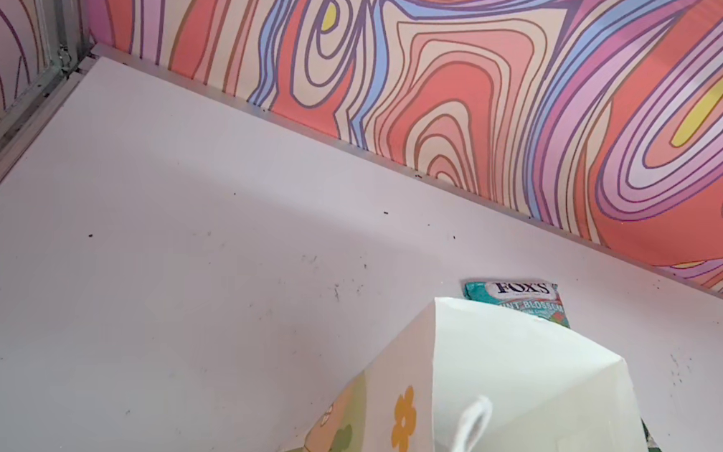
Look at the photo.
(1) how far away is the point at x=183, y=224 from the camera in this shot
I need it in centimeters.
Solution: I'd say 50.5 centimeters.
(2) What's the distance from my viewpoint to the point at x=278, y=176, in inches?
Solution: I'd say 23.1 inches.
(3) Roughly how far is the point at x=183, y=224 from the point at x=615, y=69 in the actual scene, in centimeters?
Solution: Close to 52.3 centimeters.
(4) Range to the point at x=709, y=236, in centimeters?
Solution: Approximately 72.0 centimeters.
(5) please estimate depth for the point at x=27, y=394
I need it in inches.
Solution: The depth is 14.9 inches.
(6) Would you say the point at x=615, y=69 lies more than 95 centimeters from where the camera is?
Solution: no
